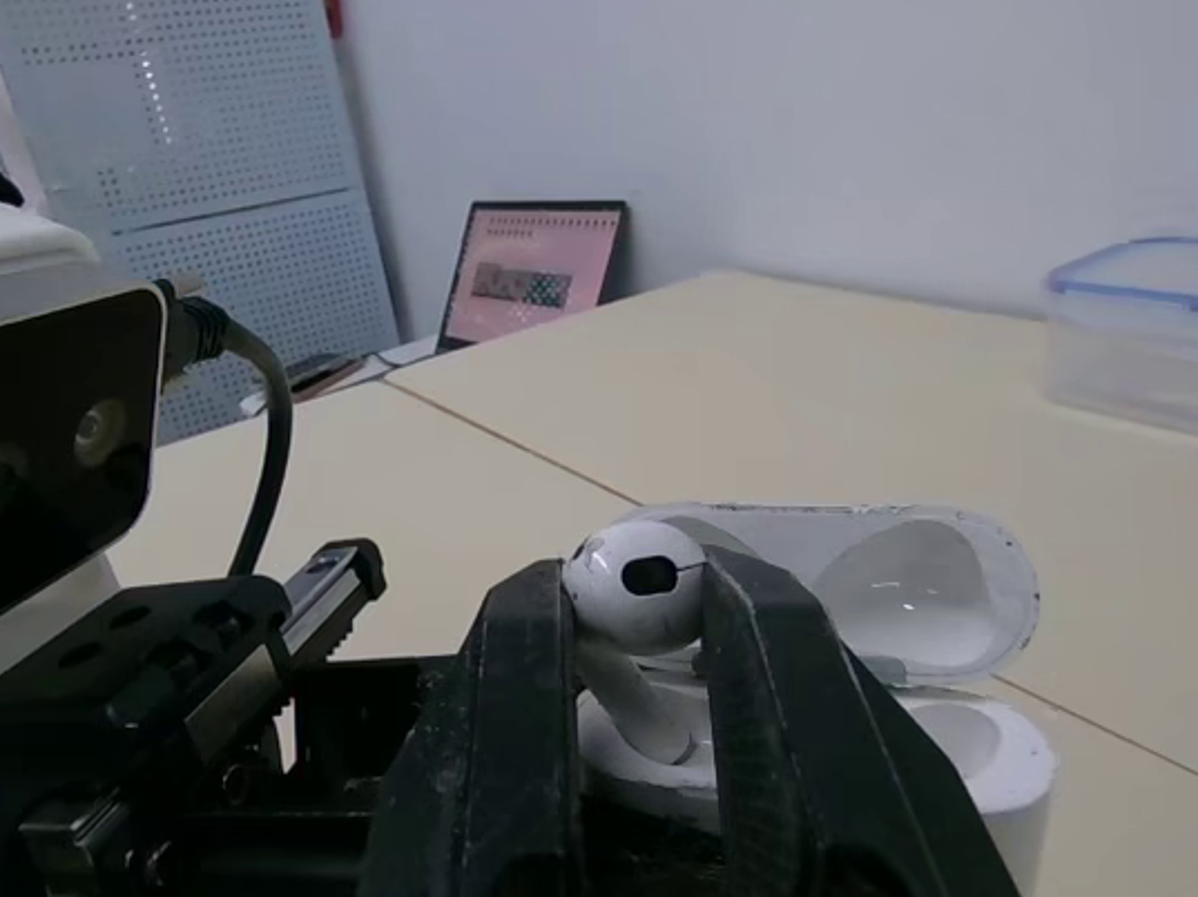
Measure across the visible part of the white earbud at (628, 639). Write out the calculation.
Physical size ≈ 2.4 cm
Opposite edges: (623, 735), (636, 521)
Apparent size = √((636 − 623)² + (735 − 521)²) = 214 px
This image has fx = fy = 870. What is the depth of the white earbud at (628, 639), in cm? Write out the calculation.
Depth = focal length × physical size / apparent size = 870 × 2.4 / 214 = 9.8 cm
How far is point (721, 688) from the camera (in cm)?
7.9
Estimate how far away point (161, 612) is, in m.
0.126
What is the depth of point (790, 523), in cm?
10.7
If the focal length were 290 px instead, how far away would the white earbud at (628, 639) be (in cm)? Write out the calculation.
Depth = focal length × physical size / apparent size = 290 × 2.4 / 214 = 3.3 cm
